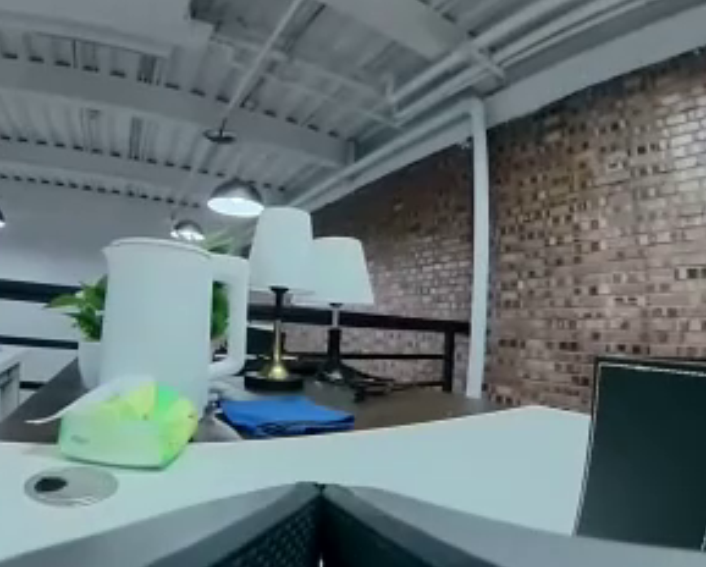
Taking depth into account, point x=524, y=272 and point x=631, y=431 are 2.37 meters apart.
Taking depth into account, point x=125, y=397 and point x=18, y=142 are 5.33 meters apart.
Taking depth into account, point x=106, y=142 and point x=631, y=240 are 5.22 meters apart.
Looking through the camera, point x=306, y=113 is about 3.67 meters away.
